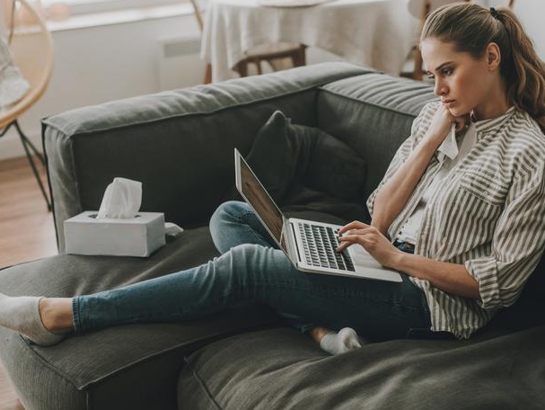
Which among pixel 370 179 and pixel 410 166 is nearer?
pixel 410 166

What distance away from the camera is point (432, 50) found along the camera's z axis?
1733 mm

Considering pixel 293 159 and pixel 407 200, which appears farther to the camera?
pixel 293 159

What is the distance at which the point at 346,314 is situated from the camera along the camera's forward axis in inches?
67.5

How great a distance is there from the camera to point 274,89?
257 cm

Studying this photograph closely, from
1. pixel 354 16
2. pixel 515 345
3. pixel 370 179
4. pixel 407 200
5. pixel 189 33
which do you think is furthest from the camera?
pixel 189 33

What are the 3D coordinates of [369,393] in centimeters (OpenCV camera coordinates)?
(17, 33, 145)

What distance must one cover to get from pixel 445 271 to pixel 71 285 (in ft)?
2.97

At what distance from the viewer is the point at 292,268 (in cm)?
174

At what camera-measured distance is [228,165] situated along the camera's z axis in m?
2.42

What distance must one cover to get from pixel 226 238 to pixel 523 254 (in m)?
0.74

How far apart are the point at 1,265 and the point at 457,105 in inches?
77.8

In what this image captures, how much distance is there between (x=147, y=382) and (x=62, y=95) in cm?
316

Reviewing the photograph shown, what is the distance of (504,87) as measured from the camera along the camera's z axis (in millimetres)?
1772

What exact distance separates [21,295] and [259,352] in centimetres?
66

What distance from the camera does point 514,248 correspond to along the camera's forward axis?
1.60 metres

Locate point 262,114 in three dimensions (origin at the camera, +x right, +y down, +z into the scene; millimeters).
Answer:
(-30, -275, 2495)

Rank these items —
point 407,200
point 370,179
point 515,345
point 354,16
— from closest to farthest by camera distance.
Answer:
point 515,345
point 407,200
point 370,179
point 354,16

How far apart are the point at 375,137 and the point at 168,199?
2.03ft

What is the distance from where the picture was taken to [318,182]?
2400mm

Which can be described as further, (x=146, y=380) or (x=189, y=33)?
(x=189, y=33)

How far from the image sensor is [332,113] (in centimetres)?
253

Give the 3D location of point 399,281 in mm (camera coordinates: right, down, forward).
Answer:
(264, 160, 1706)
